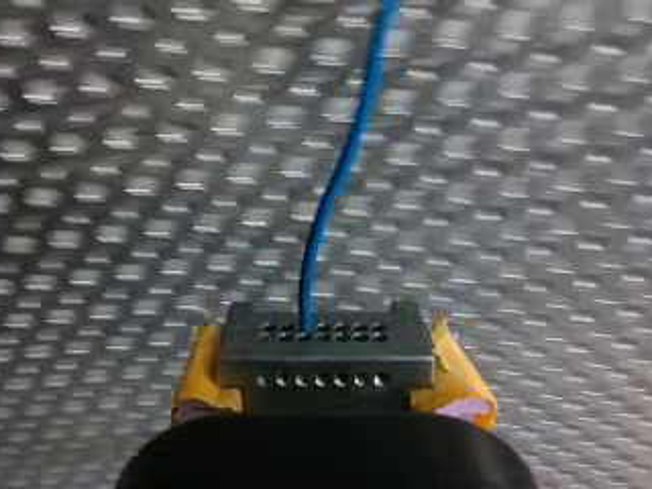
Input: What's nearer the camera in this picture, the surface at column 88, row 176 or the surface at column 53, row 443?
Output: The surface at column 88, row 176
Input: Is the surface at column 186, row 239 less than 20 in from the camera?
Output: Yes
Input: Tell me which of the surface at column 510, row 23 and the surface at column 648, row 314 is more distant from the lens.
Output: The surface at column 648, row 314
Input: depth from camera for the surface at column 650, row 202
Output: 9.4 in
